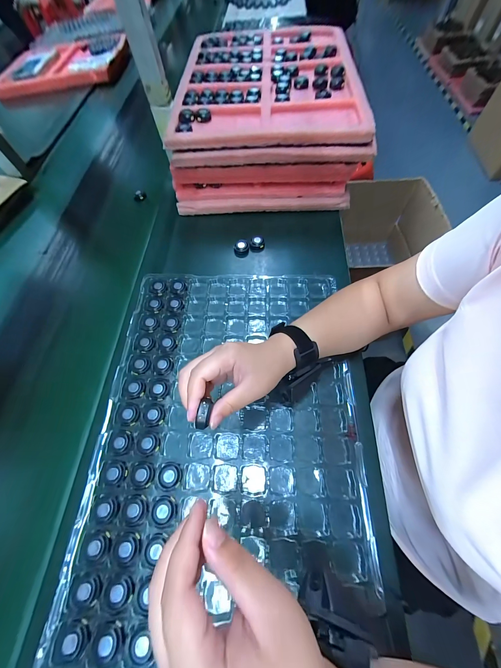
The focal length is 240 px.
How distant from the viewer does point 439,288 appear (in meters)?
0.27

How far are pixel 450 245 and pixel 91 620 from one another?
54.6 cm

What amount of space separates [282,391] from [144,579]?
10.18 inches

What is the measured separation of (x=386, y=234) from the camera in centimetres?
106.6

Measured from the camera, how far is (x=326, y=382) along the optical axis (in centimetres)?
36.9

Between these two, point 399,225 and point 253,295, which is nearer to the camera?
point 253,295

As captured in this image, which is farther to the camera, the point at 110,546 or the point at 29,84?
the point at 29,84

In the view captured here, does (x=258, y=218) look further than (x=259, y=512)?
Yes

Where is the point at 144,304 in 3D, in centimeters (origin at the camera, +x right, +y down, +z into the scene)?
(-18.9, -5.2, 43.3)

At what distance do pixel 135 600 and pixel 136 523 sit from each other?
2.72 inches

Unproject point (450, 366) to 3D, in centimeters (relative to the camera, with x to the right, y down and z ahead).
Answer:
(19.9, 3.2, 24.1)

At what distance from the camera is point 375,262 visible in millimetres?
1125

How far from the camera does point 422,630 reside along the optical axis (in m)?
0.36

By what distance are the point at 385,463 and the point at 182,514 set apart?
0.29m

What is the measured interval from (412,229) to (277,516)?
1218 mm

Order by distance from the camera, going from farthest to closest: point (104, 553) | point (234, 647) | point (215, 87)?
point (215, 87) > point (104, 553) > point (234, 647)

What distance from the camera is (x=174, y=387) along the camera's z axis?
0.37 meters

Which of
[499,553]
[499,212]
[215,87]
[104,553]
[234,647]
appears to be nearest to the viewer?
[234,647]

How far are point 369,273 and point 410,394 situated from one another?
49.9 cm

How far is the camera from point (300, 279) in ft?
1.46

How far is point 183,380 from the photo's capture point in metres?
0.24

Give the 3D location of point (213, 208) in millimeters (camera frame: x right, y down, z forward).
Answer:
(-82, -277, 535)

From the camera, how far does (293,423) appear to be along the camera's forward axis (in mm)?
341
